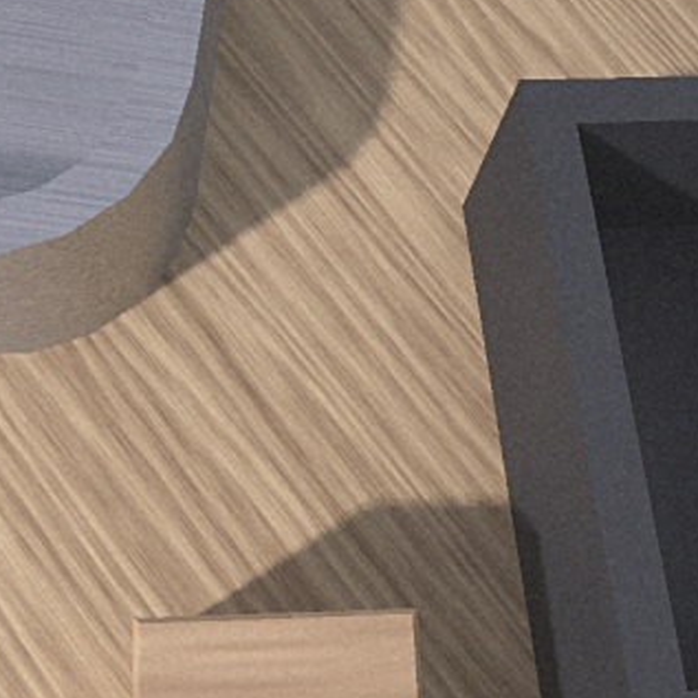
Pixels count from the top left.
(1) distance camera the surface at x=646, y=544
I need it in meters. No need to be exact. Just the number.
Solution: 0.13
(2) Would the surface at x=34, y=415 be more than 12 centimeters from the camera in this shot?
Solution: Yep.
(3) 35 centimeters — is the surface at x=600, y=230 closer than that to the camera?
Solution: Yep.
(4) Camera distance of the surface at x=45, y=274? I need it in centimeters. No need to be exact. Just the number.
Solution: 15
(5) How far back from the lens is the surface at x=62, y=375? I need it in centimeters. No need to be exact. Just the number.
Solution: 17
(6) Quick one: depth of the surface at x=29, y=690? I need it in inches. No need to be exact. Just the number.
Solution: 6
